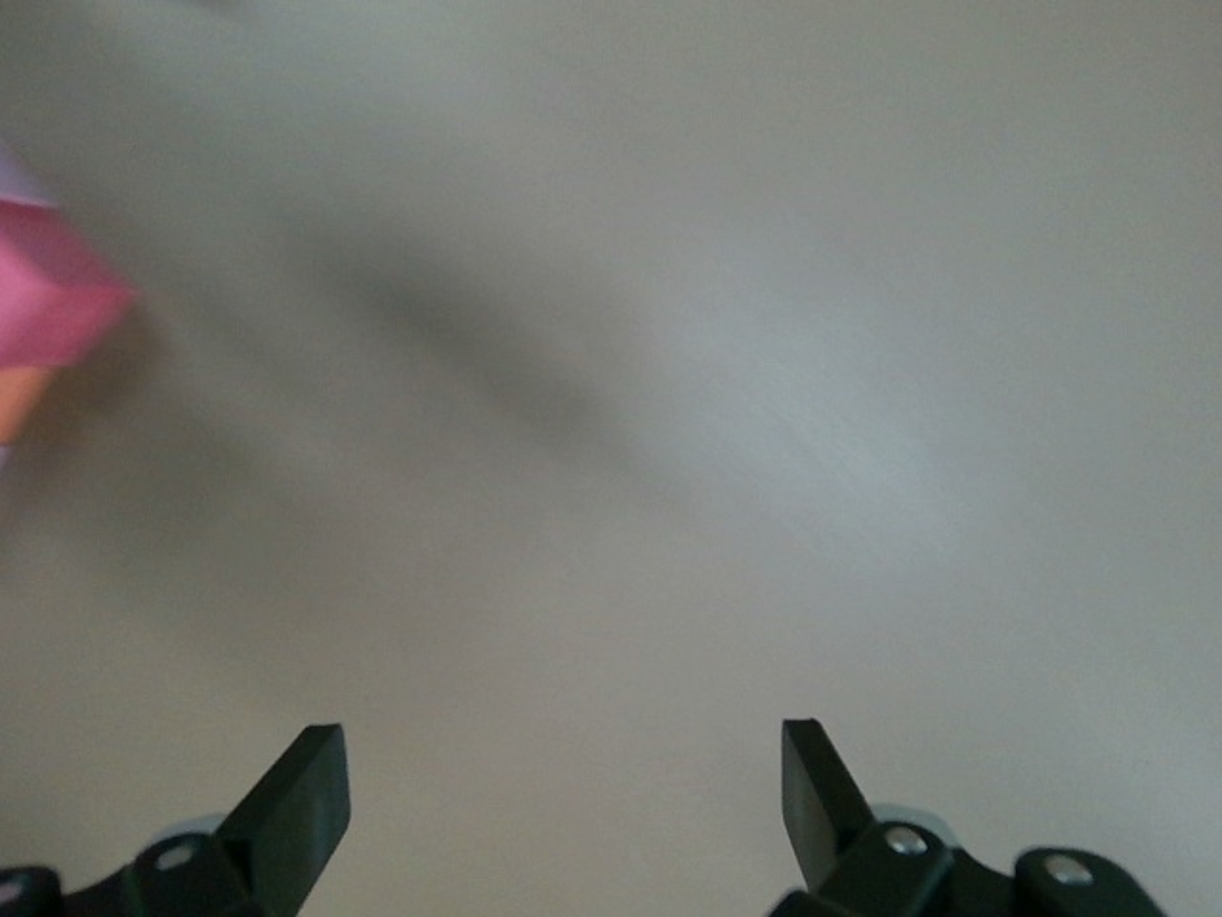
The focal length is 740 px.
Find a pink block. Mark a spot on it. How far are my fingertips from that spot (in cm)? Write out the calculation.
Where the fingertips would meet: pixel (566, 730), depth: about 16.4 cm
Pink block: pixel (62, 297), depth: about 36.6 cm
Ahead = object depth - fingertip depth = 36.6 - 16.4 = 20.2 cm
Right of the fingertips: about -26.6 cm
Down from the fingertips: about -14.2 cm
Distance = sqrt(ahead^2 + right^2 + down^2) = sqrt(20.2^2 + (-26.6)^2 + (-14.2)^2) = 36.3 cm
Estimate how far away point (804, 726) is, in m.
0.140
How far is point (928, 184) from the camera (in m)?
0.376
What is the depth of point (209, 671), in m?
0.439
